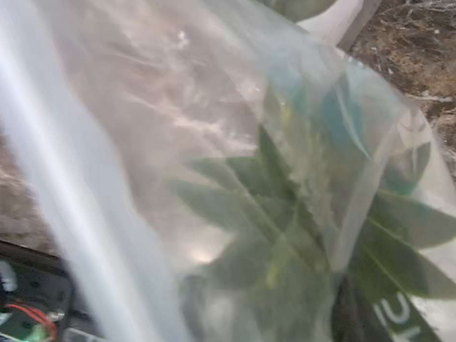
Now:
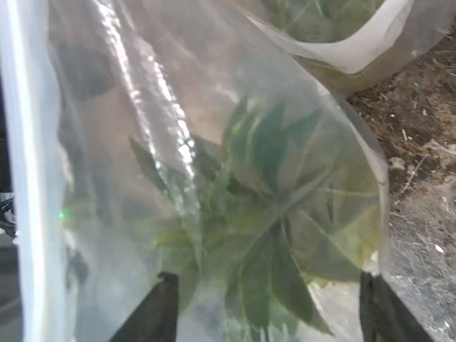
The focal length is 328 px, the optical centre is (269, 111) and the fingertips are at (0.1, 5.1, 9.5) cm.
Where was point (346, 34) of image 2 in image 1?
[330, 1]
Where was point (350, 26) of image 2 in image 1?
out of view
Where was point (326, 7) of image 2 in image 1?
out of view
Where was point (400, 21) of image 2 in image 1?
out of view
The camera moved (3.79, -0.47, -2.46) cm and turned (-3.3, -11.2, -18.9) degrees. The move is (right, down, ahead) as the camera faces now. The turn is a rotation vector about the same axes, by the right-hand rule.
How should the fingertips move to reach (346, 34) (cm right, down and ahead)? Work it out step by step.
Same point in image 1: (330, 1)
Lens distortion: small
With the camera's turn undone = (330, 1) rotated by (3.3, 11.2, 18.9) degrees = (440, 11)
Parallax in x = 440 - 346 = 94 px
Pixels from centre = 440 - 269 = 171 px
Depth = (focal length * move right - pixels from centre * move ahead) / parallax = (328 * 3.79 - 171 * (-2.46)) / 94 = (1243.12 - (-420.66)) / 94 = 1663.78 / 94 = 17.7 cm
Right of the camera: about 4.2 cm
Down from the camera: about -3.9 cm
Offset = (right, down, depth) - fingertips = (4.2, -3.9, 17.7) - (0.1, 5.1, 9.5) = (4.1, -9.0, 8.2) cm
Between the fingers? no
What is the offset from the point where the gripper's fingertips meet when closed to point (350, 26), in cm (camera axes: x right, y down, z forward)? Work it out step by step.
Same point in image 1: out of view, so can't triangulate
Depth: about 17.3 cm
Right of the camera: about 4.3 cm
Down from the camera: about -4.2 cm
Offset = (right, down, depth) - fingertips = (4.3, -4.2, 17.3) - (0.1, 5.1, 9.5) = (4.2, -9.3, 7.8) cm
Between the fingers? no
